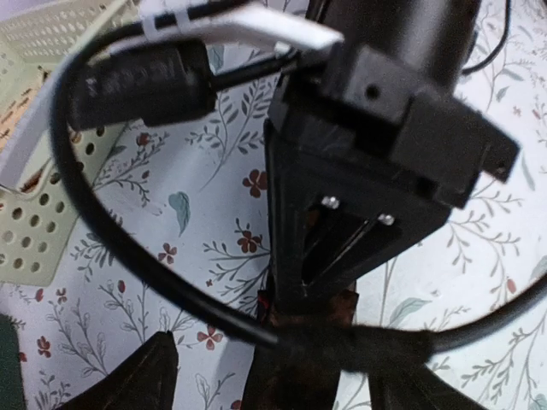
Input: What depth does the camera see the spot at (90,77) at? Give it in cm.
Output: 7.3cm.
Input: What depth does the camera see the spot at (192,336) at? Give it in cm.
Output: 14.7cm.
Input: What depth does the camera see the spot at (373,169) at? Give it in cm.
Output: 7.8cm.
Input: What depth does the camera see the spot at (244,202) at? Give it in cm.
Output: 17.0cm.
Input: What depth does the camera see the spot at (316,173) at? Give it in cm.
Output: 7.7cm.
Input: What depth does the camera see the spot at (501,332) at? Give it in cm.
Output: 12.5cm.
